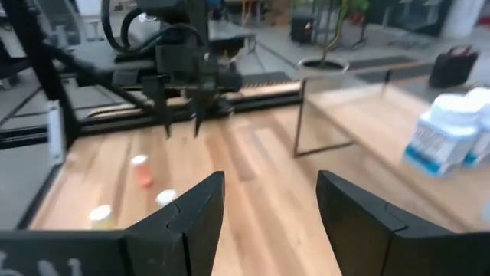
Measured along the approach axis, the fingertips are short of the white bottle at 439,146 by 147 mm.
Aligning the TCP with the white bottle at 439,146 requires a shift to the right.
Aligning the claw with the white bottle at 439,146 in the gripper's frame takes 194 mm to the right and 43 mm down.
